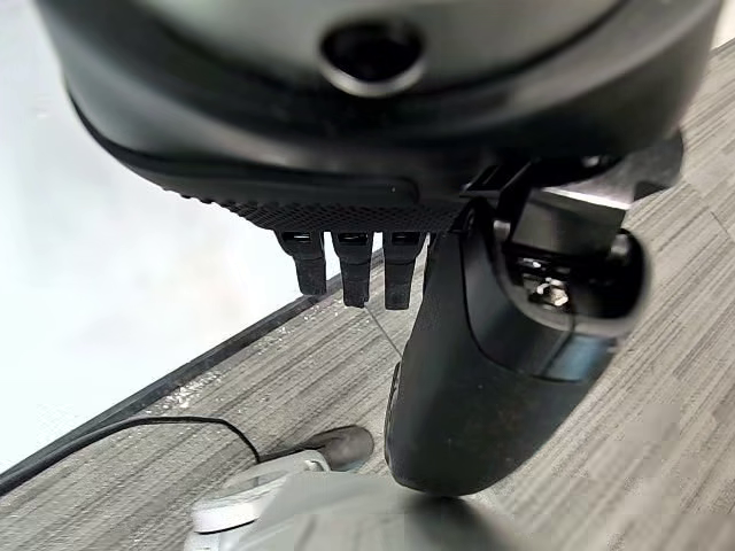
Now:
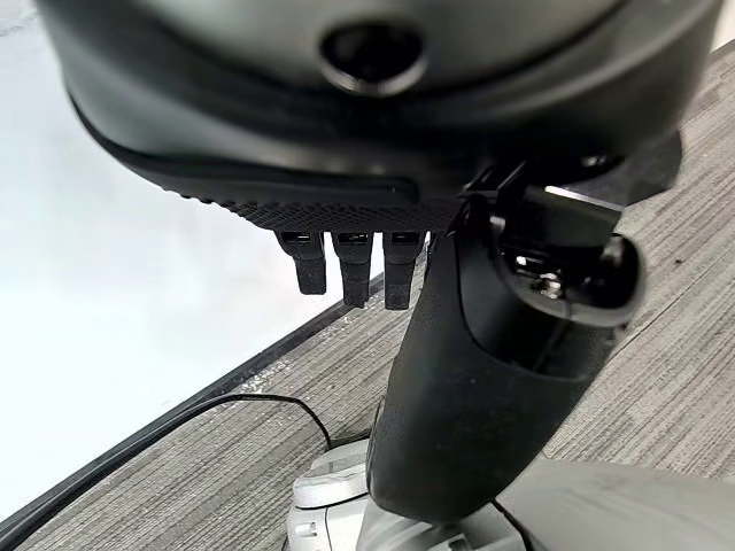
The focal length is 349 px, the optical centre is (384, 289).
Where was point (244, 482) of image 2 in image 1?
[164, 502]
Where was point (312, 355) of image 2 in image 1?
[246, 366]
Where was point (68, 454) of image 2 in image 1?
out of view
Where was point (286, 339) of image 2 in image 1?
[217, 349]
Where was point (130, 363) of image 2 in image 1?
[36, 373]
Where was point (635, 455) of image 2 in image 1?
[559, 462]
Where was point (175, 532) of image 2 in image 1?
out of view
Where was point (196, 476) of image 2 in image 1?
[111, 496]
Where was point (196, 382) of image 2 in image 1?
[114, 395]
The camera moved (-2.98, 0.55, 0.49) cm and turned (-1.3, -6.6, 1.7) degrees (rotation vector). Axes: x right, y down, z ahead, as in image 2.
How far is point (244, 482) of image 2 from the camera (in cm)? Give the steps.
In image 1: (164, 502)
Lens distortion: small
With the camera's turn undone = (164, 502) rotated by (1.3, 6.6, -1.7) degrees = (225, 484)
Shift in x = 225 - 244 = -19 px
Pixels from centre = 225 - 384 = -159 px
Depth = (focal length * move right - pixels from centre * move ahead) / shift = (349 * (-2.98) - (-159) * 0.49) / (-19) = (-1040.02 - (-77.91)) / (-19) = -962.11 / (-19) = 50.6 cm
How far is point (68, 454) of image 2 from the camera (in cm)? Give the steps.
In image 1: out of view, so can't triangulate
Depth: about 46.6 cm
